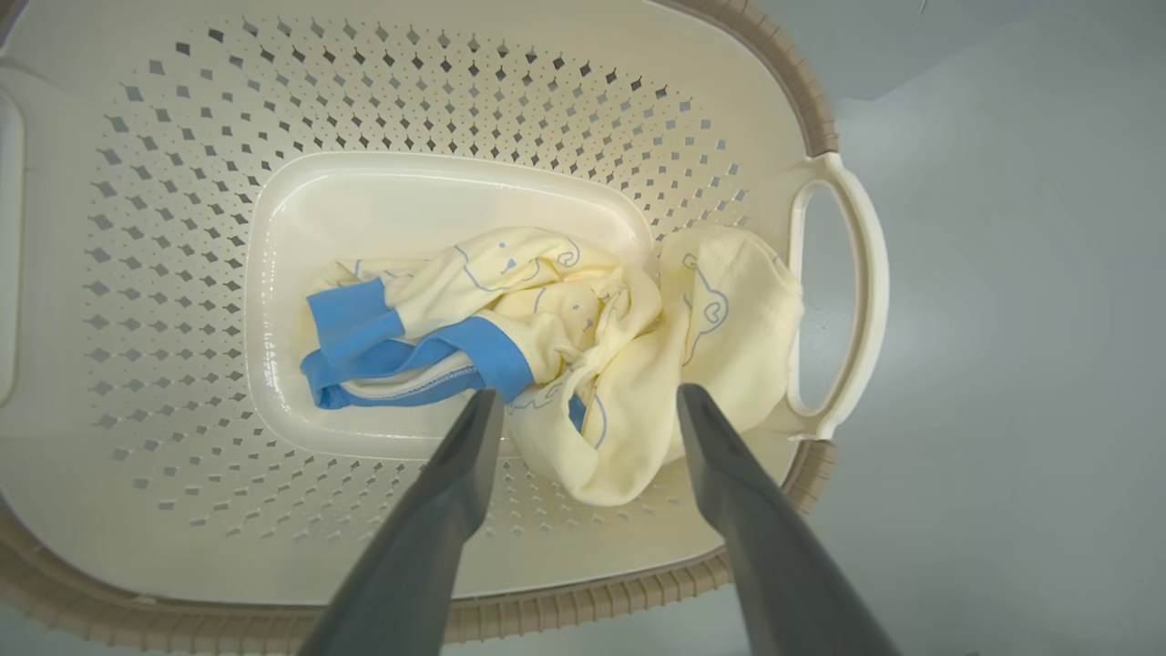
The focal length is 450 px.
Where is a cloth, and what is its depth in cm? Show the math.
Location: (520, 315)
Endpoints: (551, 232), (553, 477)
Apparent span = sqrt((553 - 551)^2 + (477 - 232)^2) = 245 px
Physical span ≈ 11.2 cm
Distance = focal length * physical span / apparent span = 450 * 11.2 / 245 = 20.6 cm
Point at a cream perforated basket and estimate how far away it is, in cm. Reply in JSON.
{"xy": [196, 504], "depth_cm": 16.2}
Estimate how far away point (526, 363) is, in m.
0.200
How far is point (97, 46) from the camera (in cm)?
10.4
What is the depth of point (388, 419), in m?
0.232
